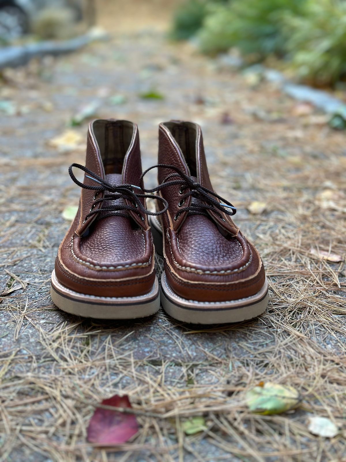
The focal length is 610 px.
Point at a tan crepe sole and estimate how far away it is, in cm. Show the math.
Location: (105, 302)
Endpoints: (52, 299), (159, 307)
Apparent size = sqrt((159 - 52)^2 + (307 - 299)^2) = 107 px
Actual size ≈ 10.9 cm
Distance from the camera = focal length * actual size / apparent size = 610 * 10.9 / 107 = 62.1 cm
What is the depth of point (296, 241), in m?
0.814
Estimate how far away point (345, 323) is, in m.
0.652
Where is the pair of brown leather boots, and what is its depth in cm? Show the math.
Location: (174, 231)
Endpoints: (87, 135), (233, 321)
Apparent size = sqrt((233 - 87)^2 + (321 - 135)^2) = 236 px
Actual size ≈ 25.5 cm
Distance from the camera = focal length * actual size / apparent size = 610 * 25.5 / 236 = 65.9 cm
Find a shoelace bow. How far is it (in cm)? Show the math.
Location: (115, 196)
Endpoints: (68, 172), (163, 212)
Apparent size = sqrt((163 - 68)^2 + (212 - 172)^2) = 103 px
Actual size ≈ 11.5 cm
Distance from the camera = focal length * actual size / apparent size = 610 * 11.5 / 103 = 68.1 cm
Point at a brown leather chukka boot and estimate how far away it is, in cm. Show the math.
Location: (201, 238)
Endpoints: (167, 122), (225, 321)
Apparent size = sqrt((225 - 167)^2 + (321 - 122)^2) = 207 px
Actual size ≈ 22.3 cm
Distance from the camera = focal length * actual size / apparent size = 610 * 22.3 / 207 = 65.7 cm
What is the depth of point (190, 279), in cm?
62.2
